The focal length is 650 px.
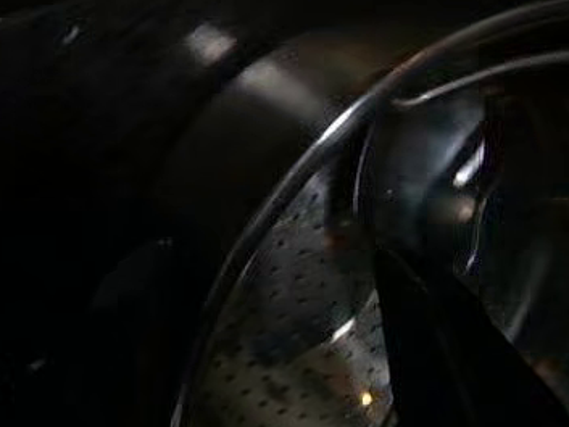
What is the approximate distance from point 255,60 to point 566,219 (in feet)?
0.347

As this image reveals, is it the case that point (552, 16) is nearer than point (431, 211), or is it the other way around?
point (552, 16)

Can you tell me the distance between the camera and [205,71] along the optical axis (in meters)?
0.154

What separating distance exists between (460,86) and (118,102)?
7.5cm

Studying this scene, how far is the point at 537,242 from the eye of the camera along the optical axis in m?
0.206

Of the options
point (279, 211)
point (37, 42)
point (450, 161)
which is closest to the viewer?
point (279, 211)

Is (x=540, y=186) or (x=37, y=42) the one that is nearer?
(x=37, y=42)

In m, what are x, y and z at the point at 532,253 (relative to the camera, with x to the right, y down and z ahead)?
(0.076, 0.012, 0.208)

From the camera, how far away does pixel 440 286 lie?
0.096 m

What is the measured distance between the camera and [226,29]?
6.03 inches

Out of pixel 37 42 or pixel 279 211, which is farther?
pixel 37 42

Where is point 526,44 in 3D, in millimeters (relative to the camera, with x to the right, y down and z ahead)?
(45, -32, 123)

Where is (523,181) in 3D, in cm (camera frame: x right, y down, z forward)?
(7.0, -1.0, 19.8)

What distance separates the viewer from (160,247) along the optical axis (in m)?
0.113

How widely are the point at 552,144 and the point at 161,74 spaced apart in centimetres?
11.0

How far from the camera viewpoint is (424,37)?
118mm

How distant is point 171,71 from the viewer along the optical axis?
0.150m

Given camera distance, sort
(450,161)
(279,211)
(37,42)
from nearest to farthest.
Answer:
(279,211) < (37,42) < (450,161)

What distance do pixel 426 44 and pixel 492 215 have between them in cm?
10.2

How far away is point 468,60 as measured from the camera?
12.1 cm

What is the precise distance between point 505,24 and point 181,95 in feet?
0.241

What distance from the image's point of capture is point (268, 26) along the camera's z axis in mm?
158

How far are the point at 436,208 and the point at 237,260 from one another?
0.111 m
